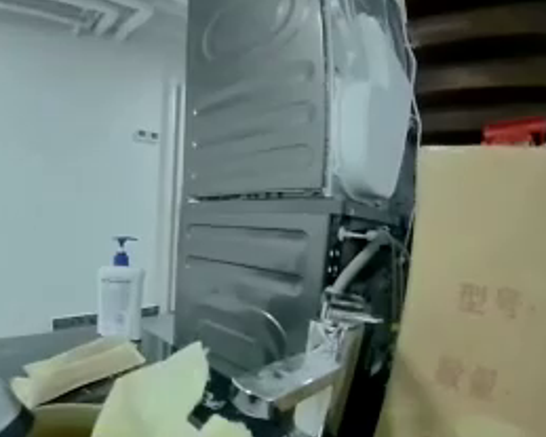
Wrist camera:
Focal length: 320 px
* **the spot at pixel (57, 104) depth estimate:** 1894 millimetres.
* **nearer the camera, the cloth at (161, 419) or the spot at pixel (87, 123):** The cloth at (161, 419).
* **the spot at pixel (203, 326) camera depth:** 867 millimetres.
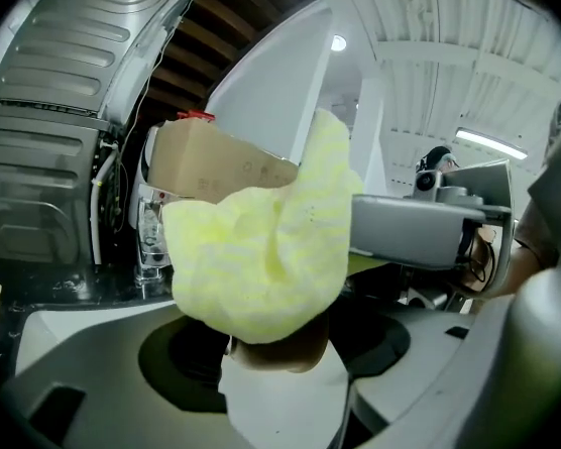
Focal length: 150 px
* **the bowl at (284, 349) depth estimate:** 57 millimetres.
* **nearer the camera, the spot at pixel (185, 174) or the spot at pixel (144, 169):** The spot at pixel (185, 174).
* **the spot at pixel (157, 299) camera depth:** 205 millimetres.
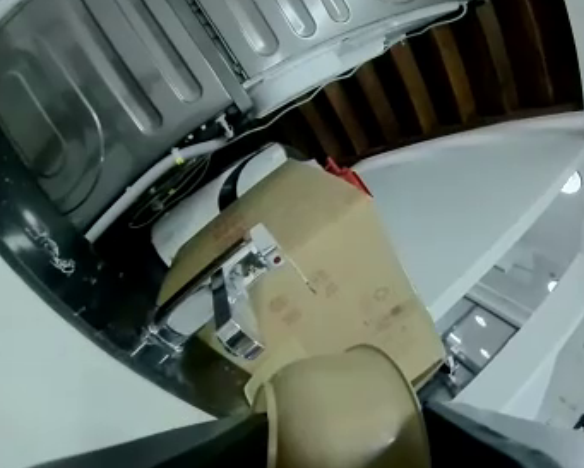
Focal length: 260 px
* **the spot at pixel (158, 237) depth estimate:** 1162 millimetres.
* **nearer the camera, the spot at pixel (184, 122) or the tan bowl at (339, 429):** The tan bowl at (339, 429).
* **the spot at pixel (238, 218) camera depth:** 606 millimetres.
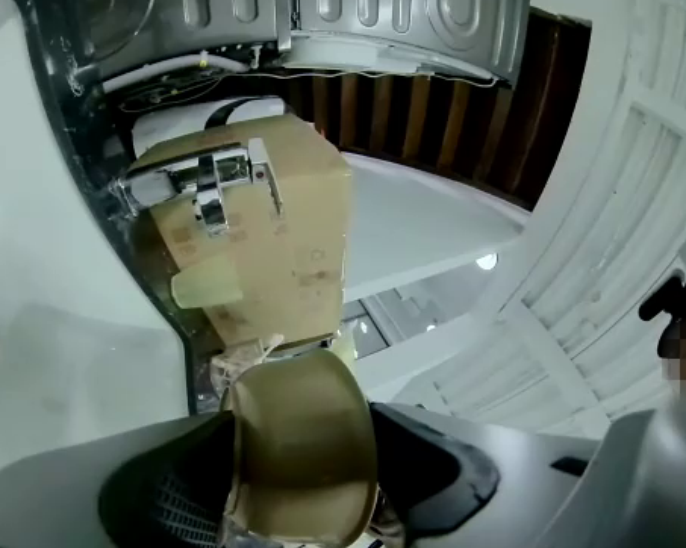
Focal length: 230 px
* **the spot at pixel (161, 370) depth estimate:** 221 millimetres.
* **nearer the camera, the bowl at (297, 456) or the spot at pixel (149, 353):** The bowl at (297, 456).
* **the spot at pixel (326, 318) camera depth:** 642 millimetres.
